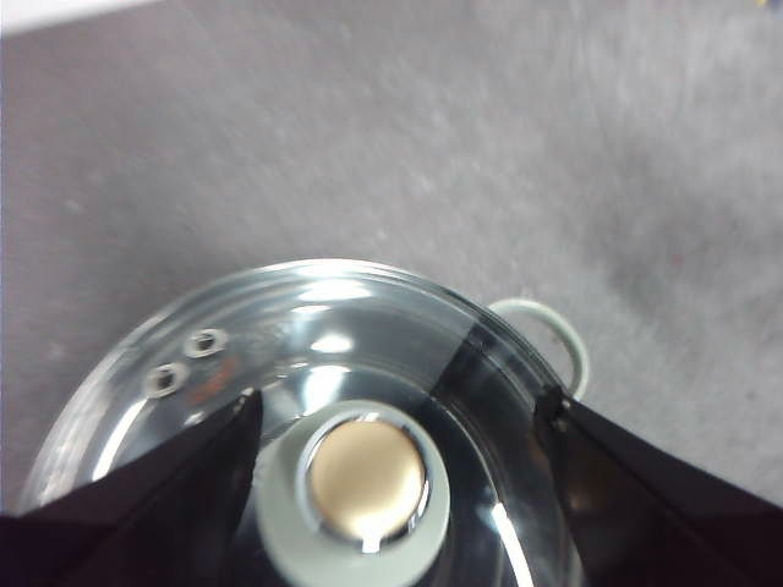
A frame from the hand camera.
Input: open gripper how much for the knob, in mm? Format: JSON
Output: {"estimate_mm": 39}
Input: Estimate depth: the knob. (Unit: mm) Format: JSON
Output: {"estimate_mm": 186}
